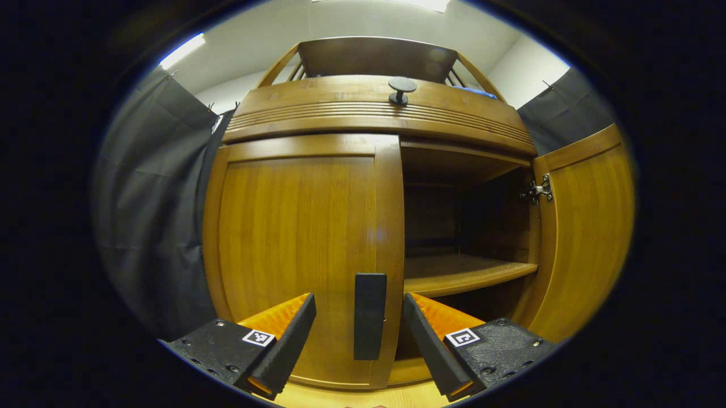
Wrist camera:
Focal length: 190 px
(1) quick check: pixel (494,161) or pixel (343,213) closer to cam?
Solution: pixel (343,213)
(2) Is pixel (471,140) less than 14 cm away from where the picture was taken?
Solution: no
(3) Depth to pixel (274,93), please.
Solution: 23.6 cm
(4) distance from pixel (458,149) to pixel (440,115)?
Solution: 6.6 cm
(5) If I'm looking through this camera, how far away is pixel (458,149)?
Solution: 23.2 cm
